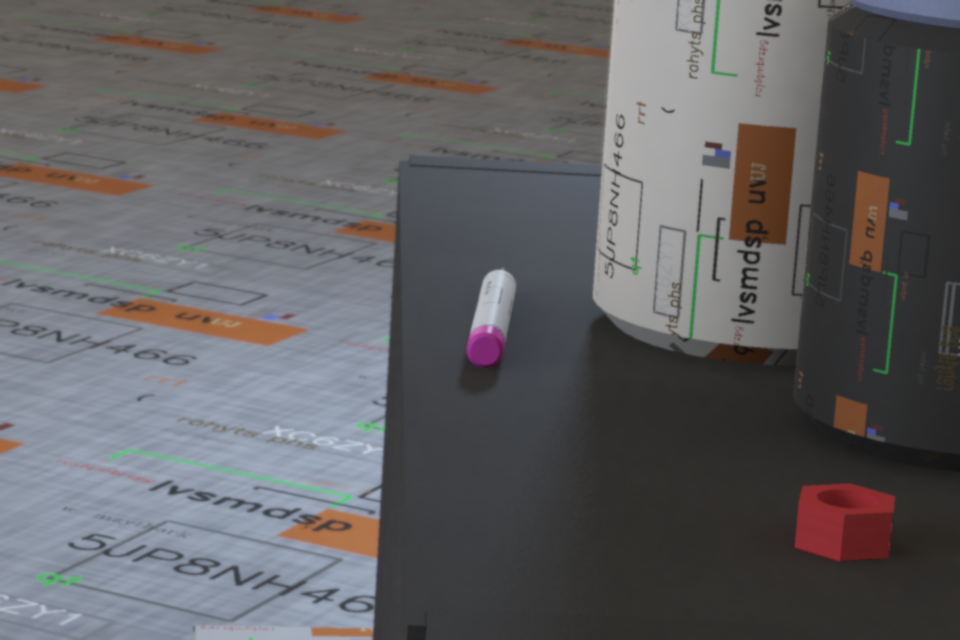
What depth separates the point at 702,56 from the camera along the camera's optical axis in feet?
2.323

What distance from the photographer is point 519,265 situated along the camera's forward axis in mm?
820

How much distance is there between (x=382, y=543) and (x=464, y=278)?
125 mm

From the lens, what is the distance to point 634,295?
734 millimetres

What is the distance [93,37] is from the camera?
108.37 inches

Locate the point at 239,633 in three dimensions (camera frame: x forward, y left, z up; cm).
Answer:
(113.4, 9.7, -12.6)

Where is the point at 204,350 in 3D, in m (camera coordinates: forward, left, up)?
(1.641, 0.160, -0.018)

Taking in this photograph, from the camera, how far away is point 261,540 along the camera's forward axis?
1317 millimetres

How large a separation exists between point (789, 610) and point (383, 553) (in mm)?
326

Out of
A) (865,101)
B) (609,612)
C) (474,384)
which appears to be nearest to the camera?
(609,612)

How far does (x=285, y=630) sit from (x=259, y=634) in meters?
0.012

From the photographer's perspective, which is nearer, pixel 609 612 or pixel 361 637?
pixel 609 612

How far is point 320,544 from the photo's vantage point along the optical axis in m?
1.316

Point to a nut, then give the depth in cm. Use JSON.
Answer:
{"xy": [844, 522], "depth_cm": 57.4}

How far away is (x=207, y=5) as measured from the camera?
9.891 ft

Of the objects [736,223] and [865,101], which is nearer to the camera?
[865,101]

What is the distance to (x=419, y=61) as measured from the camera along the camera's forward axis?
107.59 inches

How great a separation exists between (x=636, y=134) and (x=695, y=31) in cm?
3.4
